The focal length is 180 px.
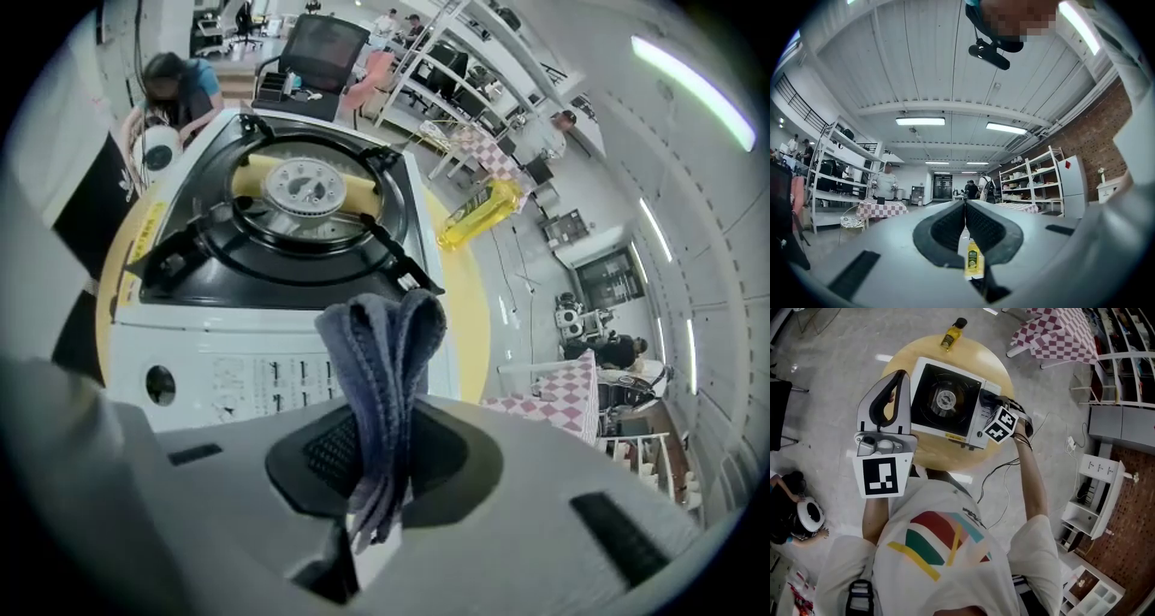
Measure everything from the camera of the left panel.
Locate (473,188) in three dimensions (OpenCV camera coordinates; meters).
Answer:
(1.289, -1.712, 2.270)

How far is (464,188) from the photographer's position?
82.40 inches

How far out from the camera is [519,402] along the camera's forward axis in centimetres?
77.8

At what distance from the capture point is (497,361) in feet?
4.990

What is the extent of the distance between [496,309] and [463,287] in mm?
1721

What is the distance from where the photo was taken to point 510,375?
1560 millimetres

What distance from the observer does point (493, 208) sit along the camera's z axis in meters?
0.222

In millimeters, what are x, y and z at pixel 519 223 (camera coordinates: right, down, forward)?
(2648, -1602, 2962)

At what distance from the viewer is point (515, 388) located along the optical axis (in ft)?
5.088

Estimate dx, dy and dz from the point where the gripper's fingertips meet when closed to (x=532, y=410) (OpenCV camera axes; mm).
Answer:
(716, 473, 552)

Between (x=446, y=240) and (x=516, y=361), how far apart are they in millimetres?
2048

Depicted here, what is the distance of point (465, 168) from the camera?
2398 mm

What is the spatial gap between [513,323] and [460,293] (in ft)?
6.636

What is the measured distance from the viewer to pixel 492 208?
22.3 cm

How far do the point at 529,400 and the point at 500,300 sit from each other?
127.6 centimetres

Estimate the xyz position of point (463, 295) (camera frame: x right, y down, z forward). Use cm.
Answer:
(13.8, -1.4, 31.5)

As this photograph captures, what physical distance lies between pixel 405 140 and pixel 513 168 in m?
1.394

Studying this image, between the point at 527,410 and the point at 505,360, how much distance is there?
104.5 cm

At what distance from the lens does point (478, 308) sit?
1.079 feet
